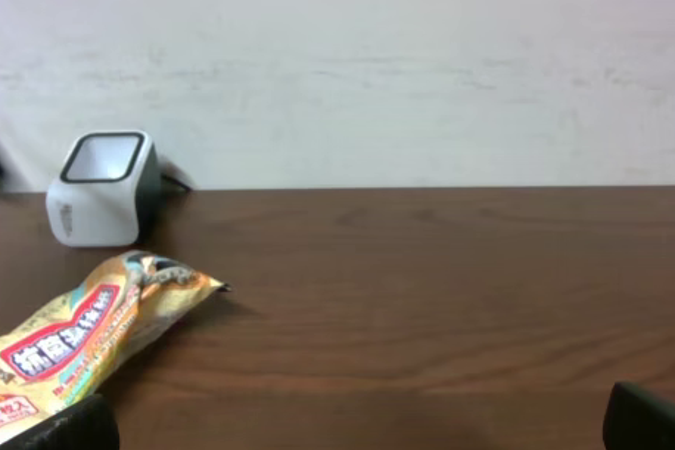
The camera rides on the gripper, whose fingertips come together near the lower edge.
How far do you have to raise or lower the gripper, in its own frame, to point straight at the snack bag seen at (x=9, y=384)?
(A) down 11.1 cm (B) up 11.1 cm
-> (A)
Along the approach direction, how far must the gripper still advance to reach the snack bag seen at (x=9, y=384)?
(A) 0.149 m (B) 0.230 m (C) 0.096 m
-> (A)
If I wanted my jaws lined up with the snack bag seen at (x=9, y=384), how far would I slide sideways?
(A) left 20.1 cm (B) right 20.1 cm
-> (A)
